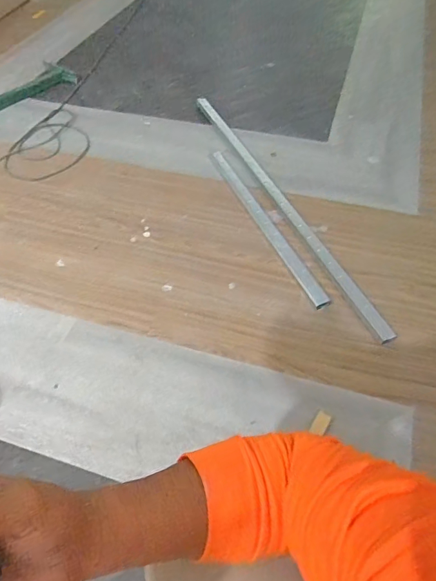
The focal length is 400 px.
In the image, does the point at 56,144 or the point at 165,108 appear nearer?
the point at 56,144

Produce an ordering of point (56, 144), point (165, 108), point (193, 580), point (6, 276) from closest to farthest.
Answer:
1. point (193, 580)
2. point (6, 276)
3. point (56, 144)
4. point (165, 108)

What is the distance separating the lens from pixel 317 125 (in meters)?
1.446

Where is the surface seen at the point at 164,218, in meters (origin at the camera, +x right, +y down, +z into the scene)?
(-0.153, -0.209, 1.164)

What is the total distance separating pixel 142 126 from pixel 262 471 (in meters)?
1.346

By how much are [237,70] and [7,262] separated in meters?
1.303

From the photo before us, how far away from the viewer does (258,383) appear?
0.849 m

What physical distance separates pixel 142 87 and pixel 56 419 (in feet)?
4.749

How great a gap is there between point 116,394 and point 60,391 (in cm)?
12.0

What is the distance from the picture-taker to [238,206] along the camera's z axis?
3.883 feet

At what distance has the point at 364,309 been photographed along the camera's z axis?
0.945 m

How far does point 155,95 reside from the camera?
1.701m

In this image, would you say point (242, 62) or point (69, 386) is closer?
point (69, 386)

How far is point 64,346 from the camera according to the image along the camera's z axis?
0.932 metres

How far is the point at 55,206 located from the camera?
1.217 meters

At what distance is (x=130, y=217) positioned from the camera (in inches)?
45.96

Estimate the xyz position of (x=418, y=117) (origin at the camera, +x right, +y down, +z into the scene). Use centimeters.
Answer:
(71.1, -61.5, 143.6)

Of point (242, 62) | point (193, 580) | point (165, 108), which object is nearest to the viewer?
point (193, 580)

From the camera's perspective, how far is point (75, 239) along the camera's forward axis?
1136mm

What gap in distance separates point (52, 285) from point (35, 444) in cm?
41.4

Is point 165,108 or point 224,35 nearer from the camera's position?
point 165,108

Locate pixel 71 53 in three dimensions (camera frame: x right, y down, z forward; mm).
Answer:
(-645, -1050, 1786)

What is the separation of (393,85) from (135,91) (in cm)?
105.0
